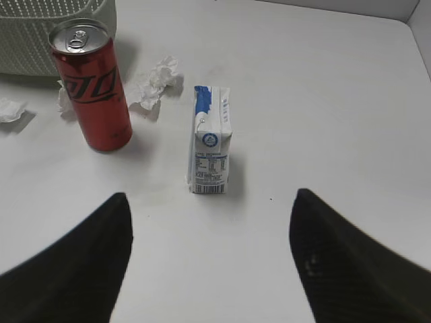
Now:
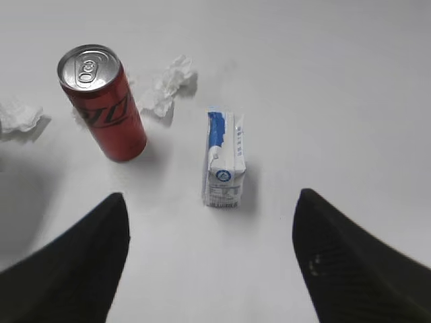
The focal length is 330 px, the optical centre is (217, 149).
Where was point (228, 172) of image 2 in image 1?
[215, 135]
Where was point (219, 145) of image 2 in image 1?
[206, 111]
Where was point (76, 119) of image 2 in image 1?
[62, 113]
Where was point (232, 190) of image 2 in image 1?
[219, 162]
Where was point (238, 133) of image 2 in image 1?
[224, 105]
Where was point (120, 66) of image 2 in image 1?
[109, 38]
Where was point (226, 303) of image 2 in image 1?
[213, 287]
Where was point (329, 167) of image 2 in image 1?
[314, 158]
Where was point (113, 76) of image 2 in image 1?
[102, 44]
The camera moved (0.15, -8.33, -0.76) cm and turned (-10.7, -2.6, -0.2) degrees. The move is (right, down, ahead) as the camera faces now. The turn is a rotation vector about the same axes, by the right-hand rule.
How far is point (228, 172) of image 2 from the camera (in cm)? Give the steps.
Same point in image 1: (215, 135)
Lens distortion: small
Without the rotation = (215, 135) rotated by (10.7, 2.6, 0.2) degrees = (230, 72)
Disparity in y = 72 - 172 = -100 px
Pixels from centre = 72 - 149 = -77 px
Depth = (focal length * move down - pixels from centre * move ahead) / disparity = (330 * (-8.33) - (-77) * (-0.76)) / (-100) = (-2748.9 - 58.52) / (-100) = -2807.42 / (-100) = 28.1 cm
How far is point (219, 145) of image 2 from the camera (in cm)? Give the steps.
Same point in image 1: (206, 111)
Lens distortion: small
Without the rotation = (206, 111) rotated by (10.7, 2.6, 0.2) degrees = (221, 46)
Disparity in y = 46 - 145 = -99 px
Pixels from centre = 46 - 149 = -103 px
Depth = (focal length * move down - pixels from centre * move ahead) / disparity = (330 * (-8.33) - (-103) * (-0.76)) / (-99) = (-2748.9 - 78.28) / (-99) = -2827.18 / (-99) = 28.6 cm
